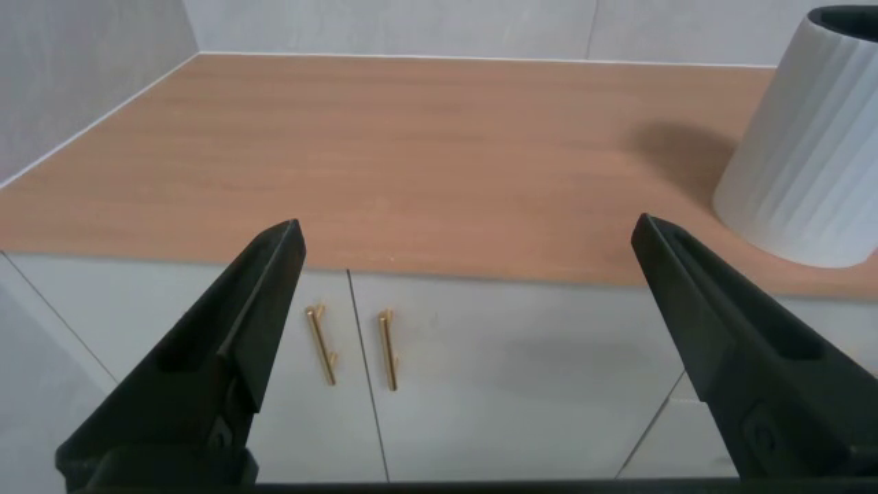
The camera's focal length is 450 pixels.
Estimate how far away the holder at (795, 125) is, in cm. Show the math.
Physical span: about 20.5 cm
Edge pixels: (795, 30), (795, 262)
Span in the image = 262 - 30 = 232 px
Depth = focal length * physical span / span in the image = 450 * 20.5 / 232 = 39.8 cm
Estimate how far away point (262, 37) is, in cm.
86.3
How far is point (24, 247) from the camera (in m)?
0.455
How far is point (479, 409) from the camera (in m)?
0.642
